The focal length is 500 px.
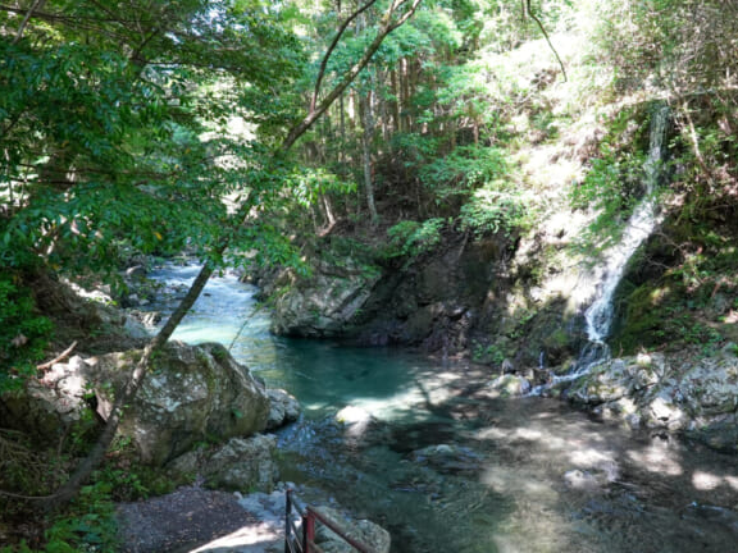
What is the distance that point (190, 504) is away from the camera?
6.88 m

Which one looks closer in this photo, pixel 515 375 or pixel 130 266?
pixel 515 375

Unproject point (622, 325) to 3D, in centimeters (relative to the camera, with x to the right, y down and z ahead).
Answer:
(621, 121, 1197)

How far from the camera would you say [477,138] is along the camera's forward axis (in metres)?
17.1

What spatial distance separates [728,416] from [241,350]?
1353 cm

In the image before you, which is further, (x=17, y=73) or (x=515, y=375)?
(x=515, y=375)

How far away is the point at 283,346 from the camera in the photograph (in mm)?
17604

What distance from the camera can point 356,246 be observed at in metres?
18.8

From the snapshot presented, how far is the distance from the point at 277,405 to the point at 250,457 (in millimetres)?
2529

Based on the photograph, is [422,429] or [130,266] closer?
[422,429]

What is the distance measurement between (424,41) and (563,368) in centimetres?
988

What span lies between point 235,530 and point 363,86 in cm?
1210

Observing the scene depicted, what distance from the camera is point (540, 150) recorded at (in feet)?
52.8

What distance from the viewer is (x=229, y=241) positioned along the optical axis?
4.96 meters

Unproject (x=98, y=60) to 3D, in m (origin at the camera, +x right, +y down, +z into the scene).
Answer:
(-2.24, -1.79, 4.30)

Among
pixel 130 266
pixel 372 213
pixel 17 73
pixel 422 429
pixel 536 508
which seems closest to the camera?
pixel 17 73

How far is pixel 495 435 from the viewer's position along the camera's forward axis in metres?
9.62

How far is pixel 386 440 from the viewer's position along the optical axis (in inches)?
384

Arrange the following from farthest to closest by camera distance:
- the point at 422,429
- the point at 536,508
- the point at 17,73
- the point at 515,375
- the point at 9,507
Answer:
the point at 515,375 → the point at 422,429 → the point at 536,508 → the point at 9,507 → the point at 17,73

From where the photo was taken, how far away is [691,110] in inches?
447

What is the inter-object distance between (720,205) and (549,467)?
7.69m

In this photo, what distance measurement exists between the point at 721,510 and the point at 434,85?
1668cm

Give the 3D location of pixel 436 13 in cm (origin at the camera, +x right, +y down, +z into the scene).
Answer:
(215, -836, 1583)
